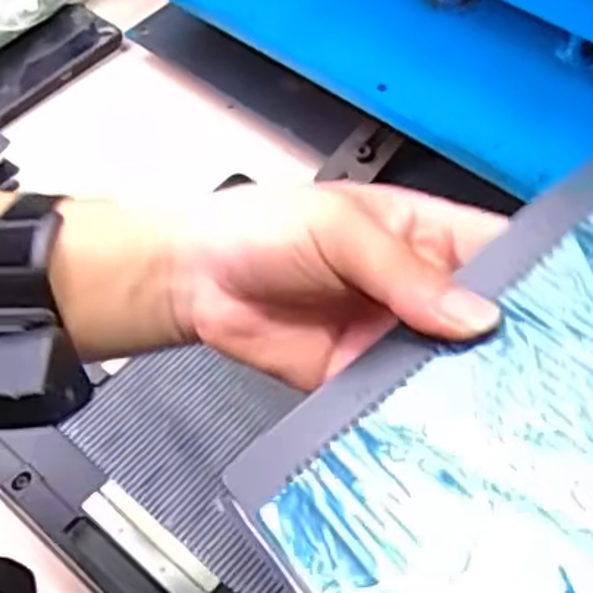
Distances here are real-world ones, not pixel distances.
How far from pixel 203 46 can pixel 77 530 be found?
0.445 meters

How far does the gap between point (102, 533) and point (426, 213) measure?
28.3 cm

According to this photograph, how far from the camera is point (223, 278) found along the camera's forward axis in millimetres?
319

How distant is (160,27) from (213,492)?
1.428 ft

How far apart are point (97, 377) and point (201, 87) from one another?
0.335 meters

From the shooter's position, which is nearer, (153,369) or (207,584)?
(207,584)

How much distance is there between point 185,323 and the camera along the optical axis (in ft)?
1.091

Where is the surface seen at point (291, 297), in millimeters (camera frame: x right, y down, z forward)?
(-2, 0, 313)

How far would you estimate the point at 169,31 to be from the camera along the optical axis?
30.20 inches

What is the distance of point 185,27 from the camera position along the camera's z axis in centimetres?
76.1

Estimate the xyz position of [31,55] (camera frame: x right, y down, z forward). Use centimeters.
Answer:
(-24.5, -22.3, 80.5)

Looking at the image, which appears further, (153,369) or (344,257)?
(153,369)

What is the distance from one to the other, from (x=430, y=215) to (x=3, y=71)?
59.9cm

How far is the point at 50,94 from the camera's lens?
761 mm

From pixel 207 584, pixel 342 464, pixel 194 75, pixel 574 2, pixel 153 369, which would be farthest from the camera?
pixel 194 75

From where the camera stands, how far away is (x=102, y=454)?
1.720 ft

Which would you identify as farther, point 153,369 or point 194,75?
point 194,75

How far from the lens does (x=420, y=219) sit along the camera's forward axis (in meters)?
0.322

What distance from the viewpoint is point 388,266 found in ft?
0.981

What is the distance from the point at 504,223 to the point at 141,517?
0.284 m

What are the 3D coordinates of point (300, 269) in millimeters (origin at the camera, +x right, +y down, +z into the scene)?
(1, -9, 302)

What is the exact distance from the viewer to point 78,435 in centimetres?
52.9

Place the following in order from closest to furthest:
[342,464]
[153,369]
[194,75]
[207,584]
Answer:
1. [342,464]
2. [207,584]
3. [153,369]
4. [194,75]
